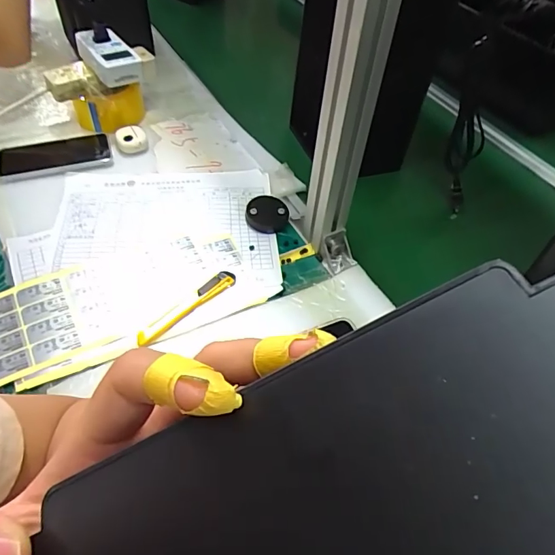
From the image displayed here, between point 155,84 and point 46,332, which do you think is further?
point 155,84

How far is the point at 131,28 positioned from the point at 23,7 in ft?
0.856

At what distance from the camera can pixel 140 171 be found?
0.701 m

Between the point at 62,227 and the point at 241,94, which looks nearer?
the point at 62,227

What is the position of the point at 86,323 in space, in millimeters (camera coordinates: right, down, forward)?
(-220, 53, 532)

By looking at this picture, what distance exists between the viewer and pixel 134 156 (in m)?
0.733

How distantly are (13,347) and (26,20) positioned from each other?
555 millimetres

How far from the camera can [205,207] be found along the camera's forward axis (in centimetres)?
66.4

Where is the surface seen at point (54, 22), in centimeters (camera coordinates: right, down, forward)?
(-50.7, -57.8, 105.1)

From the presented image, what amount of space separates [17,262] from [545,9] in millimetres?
1094

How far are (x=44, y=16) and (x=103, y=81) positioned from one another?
0.553 metres

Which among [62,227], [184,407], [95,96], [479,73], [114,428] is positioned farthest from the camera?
[479,73]

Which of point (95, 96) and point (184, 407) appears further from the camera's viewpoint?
point (95, 96)

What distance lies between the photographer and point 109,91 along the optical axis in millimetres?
734

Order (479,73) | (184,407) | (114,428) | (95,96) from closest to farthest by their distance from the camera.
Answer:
(184,407), (114,428), (95,96), (479,73)

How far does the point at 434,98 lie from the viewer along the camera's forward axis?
0.730m

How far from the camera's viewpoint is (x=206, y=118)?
800 millimetres

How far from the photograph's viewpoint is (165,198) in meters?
0.673

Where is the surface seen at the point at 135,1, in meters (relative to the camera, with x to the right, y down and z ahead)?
(-0.291, -0.564, 0.944)

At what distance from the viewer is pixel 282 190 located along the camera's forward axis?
28.04 inches

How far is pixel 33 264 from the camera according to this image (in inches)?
22.68

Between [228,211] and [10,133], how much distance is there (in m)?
0.395

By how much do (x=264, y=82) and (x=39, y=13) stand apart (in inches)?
26.01
